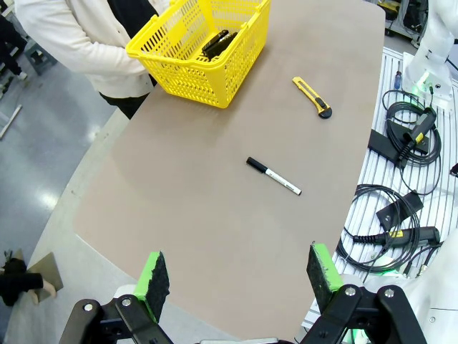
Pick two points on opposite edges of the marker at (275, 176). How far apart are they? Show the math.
True span ≈ 13.3 cm
Edges: (248, 159), (300, 193)
Apparent span = √((300 - 248)² + (193 - 159)²) = 62 px
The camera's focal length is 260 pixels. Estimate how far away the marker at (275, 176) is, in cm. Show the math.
Depth = focal length · true span / apparent span = 260 · 13.3 / 62 = 55.8 cm
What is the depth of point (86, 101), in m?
2.05
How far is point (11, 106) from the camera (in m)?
2.39
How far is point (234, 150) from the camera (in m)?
0.59
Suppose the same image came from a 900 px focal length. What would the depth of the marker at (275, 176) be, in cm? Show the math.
Depth = focal length · true span / apparent span = 900 · 13.3 / 62 = 193.1 cm
